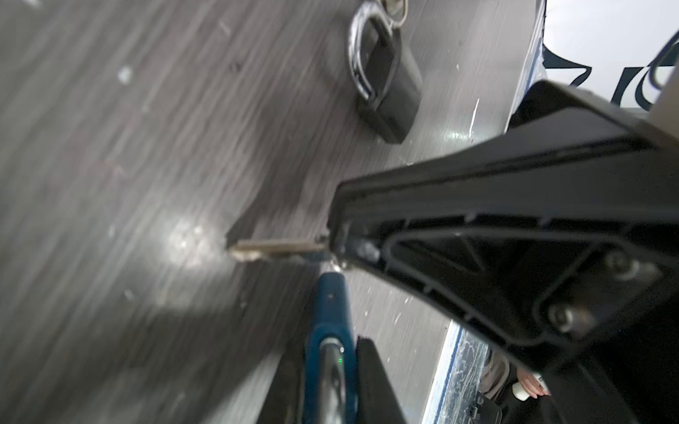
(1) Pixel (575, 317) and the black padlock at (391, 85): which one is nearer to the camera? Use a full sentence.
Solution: In the comparison between pixel (575, 317) and the black padlock at (391, 85), the closer to the camera is pixel (575, 317).
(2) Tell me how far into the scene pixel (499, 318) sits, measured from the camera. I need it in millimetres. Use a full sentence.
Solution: Measured from the camera, pixel (499, 318) is 93 mm away.
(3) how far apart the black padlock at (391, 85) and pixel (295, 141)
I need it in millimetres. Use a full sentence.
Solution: The direct distance between the black padlock at (391, 85) and pixel (295, 141) works out to 44 mm.
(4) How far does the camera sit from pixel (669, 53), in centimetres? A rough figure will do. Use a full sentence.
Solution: From the lens, pixel (669, 53) is about 48 cm away.
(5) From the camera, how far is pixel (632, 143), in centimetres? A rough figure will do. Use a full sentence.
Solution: Along the camera's viewing axis, pixel (632, 143) is 8 cm out.
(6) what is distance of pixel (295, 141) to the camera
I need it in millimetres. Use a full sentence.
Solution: From the lens, pixel (295, 141) is about 88 mm away.
